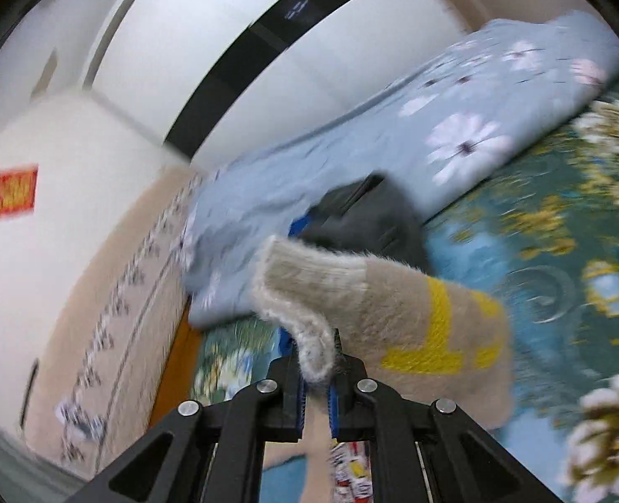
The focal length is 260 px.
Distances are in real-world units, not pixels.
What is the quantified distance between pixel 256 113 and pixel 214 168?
0.52 meters

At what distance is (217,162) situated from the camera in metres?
1.66

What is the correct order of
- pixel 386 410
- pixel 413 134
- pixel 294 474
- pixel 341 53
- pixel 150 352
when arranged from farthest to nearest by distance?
pixel 341 53 > pixel 150 352 > pixel 413 134 > pixel 294 474 > pixel 386 410

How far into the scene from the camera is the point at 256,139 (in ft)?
5.07

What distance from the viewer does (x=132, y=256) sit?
94.0 cm

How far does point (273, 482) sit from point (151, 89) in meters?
2.10

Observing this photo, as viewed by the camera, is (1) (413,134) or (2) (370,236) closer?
(2) (370,236)

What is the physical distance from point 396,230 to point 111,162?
1.67 meters

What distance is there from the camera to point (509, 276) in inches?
10.95

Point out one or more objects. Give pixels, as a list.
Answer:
- blanket (557,267)
- white wardrobe (184,58)

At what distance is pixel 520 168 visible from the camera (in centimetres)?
33.2

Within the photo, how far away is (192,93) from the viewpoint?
1308 millimetres

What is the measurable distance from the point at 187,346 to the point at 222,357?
0.26 m

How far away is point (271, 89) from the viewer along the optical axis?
131.3 centimetres

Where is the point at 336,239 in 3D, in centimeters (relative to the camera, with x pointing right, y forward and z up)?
(3.5, 32.3, 1.5)

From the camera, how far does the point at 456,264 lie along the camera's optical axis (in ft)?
1.19

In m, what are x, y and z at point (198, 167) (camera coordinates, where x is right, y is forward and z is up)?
(-0.815, 1.691, 0.630)

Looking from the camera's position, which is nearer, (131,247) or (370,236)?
(370,236)
